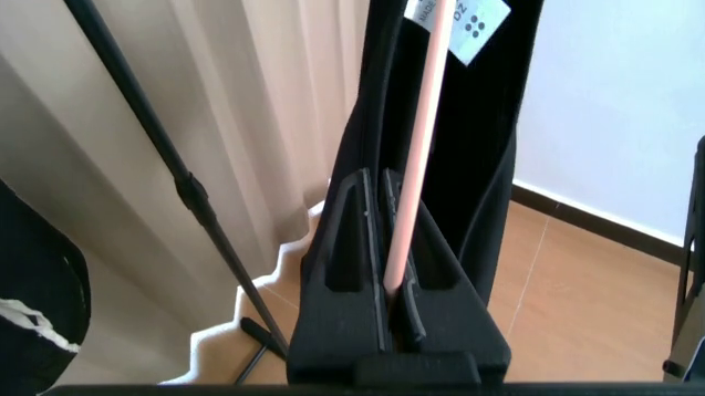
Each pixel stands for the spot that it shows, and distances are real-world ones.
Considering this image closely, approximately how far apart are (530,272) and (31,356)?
1.312 metres

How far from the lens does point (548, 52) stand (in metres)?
1.010

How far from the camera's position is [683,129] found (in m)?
0.974

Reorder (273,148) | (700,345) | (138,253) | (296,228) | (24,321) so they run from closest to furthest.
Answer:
(700,345) → (24,321) → (138,253) → (273,148) → (296,228)

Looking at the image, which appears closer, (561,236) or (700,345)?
(700,345)

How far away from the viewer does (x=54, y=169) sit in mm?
532

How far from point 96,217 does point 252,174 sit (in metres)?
0.389

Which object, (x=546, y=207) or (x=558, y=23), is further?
(x=546, y=207)

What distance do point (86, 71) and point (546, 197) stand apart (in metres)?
1.432

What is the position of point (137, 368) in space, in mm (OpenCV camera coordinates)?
(-544, 434, 897)

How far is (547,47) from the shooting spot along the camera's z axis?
1.001 m

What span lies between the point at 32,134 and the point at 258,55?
43.6cm

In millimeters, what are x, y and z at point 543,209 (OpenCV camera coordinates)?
(746, 44, 1407)

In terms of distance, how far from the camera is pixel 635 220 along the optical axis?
49.05 inches

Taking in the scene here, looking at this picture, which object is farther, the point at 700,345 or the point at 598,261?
the point at 598,261

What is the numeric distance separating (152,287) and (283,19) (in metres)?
0.684

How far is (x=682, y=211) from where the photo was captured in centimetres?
114.6

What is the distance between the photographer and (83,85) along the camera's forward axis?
0.516m

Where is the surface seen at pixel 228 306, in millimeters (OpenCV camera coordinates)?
(-396, 346, 1140)

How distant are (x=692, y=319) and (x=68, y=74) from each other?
2.463 ft

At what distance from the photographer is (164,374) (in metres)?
1.002

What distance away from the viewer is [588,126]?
1.103 meters

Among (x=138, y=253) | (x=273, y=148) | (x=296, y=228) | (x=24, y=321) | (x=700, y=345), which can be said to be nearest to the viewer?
(x=700, y=345)
